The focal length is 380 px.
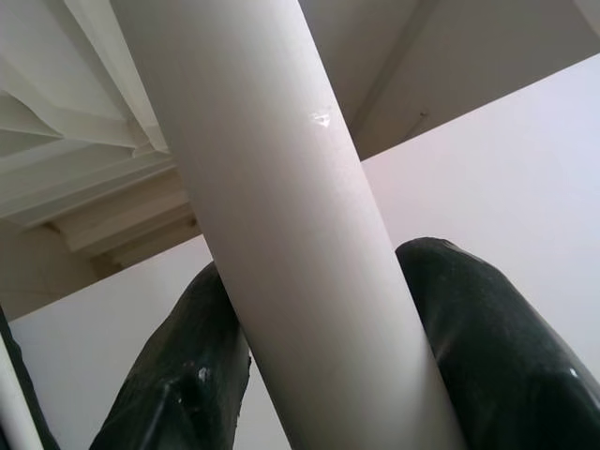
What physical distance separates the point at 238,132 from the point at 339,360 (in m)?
0.040

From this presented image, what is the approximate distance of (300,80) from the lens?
0.063 metres

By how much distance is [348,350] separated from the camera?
6.0 centimetres

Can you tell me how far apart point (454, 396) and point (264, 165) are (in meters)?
0.049

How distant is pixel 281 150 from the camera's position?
0.061 meters

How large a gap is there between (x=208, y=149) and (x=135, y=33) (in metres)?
0.025

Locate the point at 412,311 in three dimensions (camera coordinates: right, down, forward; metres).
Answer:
(0.020, 0.017, 0.068)

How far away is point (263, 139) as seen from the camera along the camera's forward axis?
6.1 centimetres

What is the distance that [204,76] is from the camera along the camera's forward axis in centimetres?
6.3

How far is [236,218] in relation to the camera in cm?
6.4

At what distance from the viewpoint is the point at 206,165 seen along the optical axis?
0.064 m

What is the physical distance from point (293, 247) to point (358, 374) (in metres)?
0.023

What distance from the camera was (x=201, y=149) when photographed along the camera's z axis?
6.4cm

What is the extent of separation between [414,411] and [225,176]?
0.162 feet

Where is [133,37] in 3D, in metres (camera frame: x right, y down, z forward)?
(-0.029, -0.032, 0.066)

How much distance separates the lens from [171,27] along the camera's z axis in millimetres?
62

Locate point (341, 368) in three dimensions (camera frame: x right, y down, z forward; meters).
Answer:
(0.007, 0.024, 0.061)
